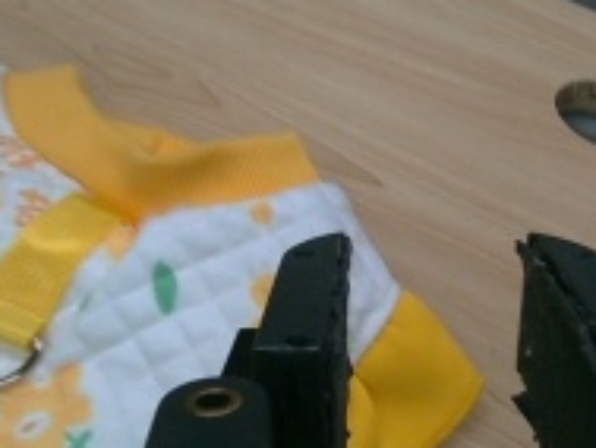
Tell me the distance from the viewpoint to the orange sleeve cuff near (414,392). (Unit: centimeters) Digits only. Answer: 18
What's the depth to the point at (266,1), in centimeters? Digits only. Answer: 33
Who's closer to the camera, the point at (42,310) or the point at (260,64)? Answer: point at (42,310)
What's the distance from my viewpoint to the point at (96,370), in centimeters? Digits only. Answer: 18
camera to the point at (149,399) distance pls
(Unit: centimeters) Digits only. Answer: 18
The point at (398,39): less than 23 centimetres from camera? Answer: No
how far is the orange sleeve cuff near (414,392) from the point at (260,64) in real life
(Unit: centimeters) Digits only. Answer: 16
The point at (181,197) — depth, in centimeters? Digits only. Answer: 20
